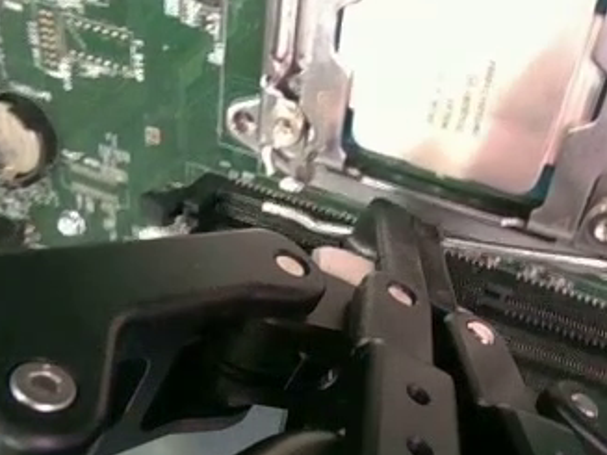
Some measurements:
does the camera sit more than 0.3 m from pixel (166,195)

no

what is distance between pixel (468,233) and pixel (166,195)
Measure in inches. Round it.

3 in

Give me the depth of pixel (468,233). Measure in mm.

159 mm

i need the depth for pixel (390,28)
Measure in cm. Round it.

14 cm

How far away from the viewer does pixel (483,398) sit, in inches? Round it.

4 in

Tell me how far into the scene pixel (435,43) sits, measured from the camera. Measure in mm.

137 mm

